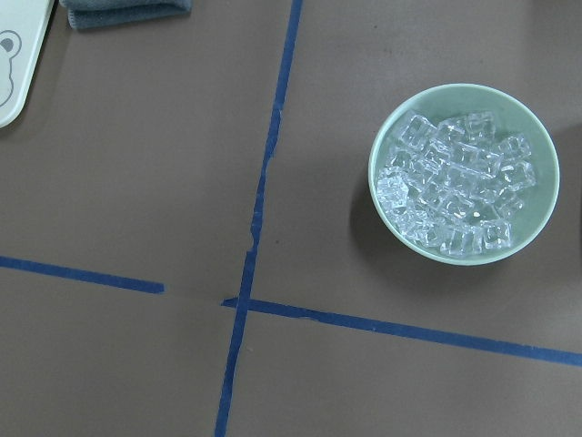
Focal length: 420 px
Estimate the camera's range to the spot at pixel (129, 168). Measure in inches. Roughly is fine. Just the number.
15

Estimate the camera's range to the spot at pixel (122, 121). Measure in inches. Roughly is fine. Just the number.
16

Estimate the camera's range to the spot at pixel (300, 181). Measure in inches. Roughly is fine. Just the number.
15

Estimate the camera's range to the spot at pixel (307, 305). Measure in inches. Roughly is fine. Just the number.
14

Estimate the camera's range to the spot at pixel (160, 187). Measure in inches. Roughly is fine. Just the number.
15

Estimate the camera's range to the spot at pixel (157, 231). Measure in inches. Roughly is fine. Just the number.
15

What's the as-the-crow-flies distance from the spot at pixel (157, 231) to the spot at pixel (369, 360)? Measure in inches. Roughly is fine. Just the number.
9

